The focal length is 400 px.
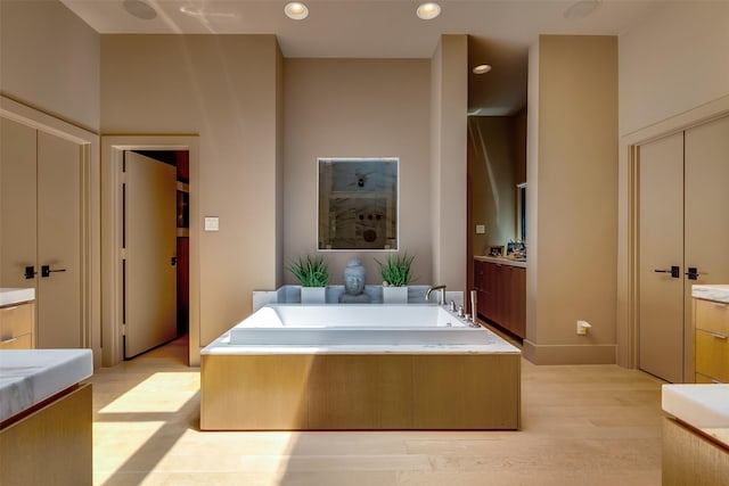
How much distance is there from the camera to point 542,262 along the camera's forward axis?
329cm

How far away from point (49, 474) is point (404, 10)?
10.4 ft

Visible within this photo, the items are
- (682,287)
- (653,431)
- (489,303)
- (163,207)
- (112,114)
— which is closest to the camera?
(653,431)

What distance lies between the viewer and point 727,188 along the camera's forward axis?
243 centimetres

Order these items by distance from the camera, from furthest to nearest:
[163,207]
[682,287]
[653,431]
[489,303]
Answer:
1. [489,303]
2. [163,207]
3. [682,287]
4. [653,431]

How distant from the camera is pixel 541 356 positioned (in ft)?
10.7

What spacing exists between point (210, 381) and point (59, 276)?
1.70 metres

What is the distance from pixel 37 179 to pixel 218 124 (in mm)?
1294

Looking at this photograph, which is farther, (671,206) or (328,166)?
(328,166)

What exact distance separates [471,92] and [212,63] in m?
2.76

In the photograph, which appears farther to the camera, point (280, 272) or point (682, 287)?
point (280, 272)

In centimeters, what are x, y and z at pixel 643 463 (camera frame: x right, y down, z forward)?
(126, 100, 179)

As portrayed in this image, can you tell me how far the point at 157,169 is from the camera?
381cm

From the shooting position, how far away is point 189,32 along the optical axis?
10.7 feet

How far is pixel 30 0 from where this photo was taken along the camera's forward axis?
254 cm

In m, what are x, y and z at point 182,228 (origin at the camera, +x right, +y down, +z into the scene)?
(-2.04, -0.17, 4.46)

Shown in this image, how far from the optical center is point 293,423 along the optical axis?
2072 millimetres

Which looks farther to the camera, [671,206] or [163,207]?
[163,207]

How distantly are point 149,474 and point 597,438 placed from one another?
213 centimetres

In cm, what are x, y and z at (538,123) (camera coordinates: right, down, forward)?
(144, -99, 329)

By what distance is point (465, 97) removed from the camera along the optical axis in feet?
10.8

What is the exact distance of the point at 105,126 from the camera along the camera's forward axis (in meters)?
3.25

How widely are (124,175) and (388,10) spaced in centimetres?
253
